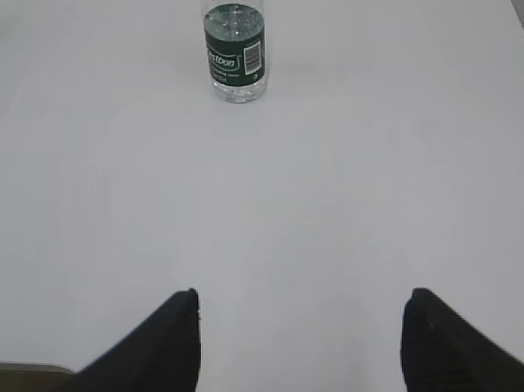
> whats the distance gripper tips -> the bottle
14.2 in.
